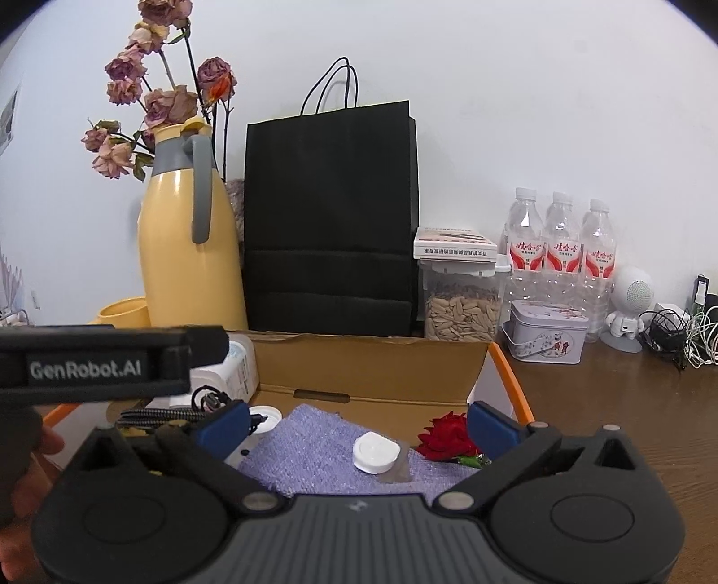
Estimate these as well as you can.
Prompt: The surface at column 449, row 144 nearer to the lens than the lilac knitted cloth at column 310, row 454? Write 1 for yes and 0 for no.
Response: 0

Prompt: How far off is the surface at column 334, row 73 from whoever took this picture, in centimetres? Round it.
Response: About 44 cm.

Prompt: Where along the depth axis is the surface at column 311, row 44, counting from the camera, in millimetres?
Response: About 433 mm.

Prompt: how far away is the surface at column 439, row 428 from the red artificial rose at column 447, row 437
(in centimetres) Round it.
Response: About 1 cm.

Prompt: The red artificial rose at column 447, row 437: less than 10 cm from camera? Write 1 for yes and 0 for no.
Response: 0

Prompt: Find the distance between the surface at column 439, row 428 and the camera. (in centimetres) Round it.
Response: About 23 cm.

